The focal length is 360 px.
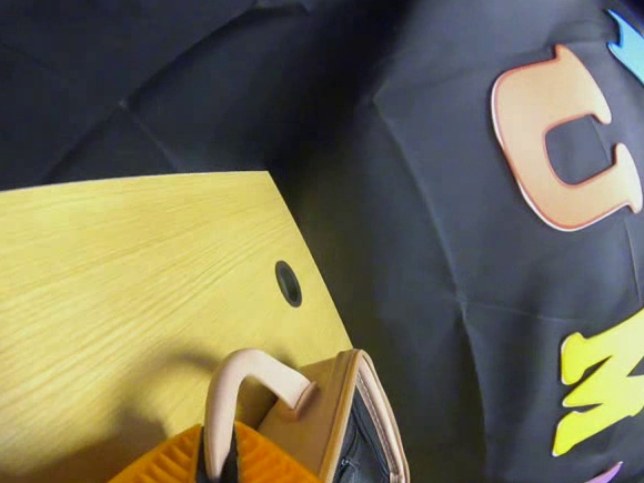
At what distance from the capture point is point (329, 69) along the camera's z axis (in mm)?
385

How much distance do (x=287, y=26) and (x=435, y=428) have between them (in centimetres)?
69.6

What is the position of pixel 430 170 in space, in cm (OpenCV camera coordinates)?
(13.7, -10.0, 41.7)

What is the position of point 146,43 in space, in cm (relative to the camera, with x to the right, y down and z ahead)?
(-16.4, -24.8, 28.6)

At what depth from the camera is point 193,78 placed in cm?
36.0

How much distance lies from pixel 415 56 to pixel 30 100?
45.1 centimetres

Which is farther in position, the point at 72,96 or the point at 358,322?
the point at 358,322

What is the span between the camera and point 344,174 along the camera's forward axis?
0.43 m

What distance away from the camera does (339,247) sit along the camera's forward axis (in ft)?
1.49

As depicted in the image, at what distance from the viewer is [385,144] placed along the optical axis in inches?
16.28

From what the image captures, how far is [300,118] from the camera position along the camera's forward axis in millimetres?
411

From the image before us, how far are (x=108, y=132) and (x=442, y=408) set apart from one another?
2.206ft

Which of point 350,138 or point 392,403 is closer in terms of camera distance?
point 350,138

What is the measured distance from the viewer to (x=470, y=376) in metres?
0.48

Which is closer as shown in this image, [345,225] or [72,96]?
[72,96]

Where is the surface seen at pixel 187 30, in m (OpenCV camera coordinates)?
(-0.122, -0.266, 0.298)

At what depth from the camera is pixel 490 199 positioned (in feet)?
1.37

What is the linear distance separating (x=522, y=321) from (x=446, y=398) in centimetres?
18.0

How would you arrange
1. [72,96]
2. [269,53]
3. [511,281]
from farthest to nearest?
[511,281] → [269,53] → [72,96]

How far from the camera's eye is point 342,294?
0.47m

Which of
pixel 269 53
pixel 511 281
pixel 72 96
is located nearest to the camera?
pixel 72 96

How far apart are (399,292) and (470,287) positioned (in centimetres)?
10.1

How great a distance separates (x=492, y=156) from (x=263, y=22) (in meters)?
0.32
